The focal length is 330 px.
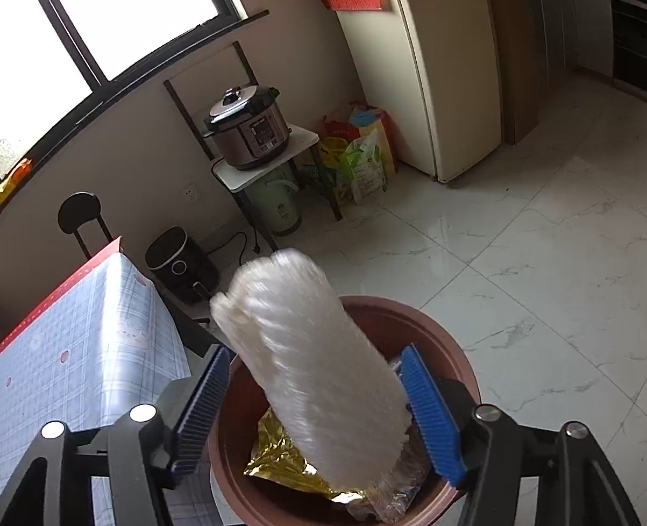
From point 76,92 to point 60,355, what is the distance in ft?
4.078

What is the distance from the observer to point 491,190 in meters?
1.299

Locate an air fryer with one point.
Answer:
(180, 265)

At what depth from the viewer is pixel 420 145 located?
4.415ft

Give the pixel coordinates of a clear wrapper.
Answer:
[395,491]

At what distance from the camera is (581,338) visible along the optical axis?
31.18 inches

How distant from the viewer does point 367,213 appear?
145.1 cm

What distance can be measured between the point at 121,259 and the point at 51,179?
97.1 cm

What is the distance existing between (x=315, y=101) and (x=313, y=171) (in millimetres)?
381

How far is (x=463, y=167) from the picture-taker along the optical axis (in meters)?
1.370

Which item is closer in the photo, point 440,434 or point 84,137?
point 440,434

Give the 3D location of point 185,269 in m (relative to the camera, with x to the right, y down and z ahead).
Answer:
(-0.581, 0.026, 1.317)

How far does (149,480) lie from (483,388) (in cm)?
98.6

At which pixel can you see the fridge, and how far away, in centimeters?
[438, 40], 93.4 centimeters

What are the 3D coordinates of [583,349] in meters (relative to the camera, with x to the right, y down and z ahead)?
(0.813, 0.268, 0.767)

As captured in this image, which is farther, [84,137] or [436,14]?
[84,137]

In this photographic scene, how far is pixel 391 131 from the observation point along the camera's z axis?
145.7cm

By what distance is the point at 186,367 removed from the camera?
41.0 cm

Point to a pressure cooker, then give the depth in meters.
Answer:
[250,131], 1.035 meters

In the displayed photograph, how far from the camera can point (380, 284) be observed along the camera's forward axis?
3.922 feet

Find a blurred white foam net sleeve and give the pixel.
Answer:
(314, 368)

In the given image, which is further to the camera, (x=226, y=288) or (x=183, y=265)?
(x=226, y=288)
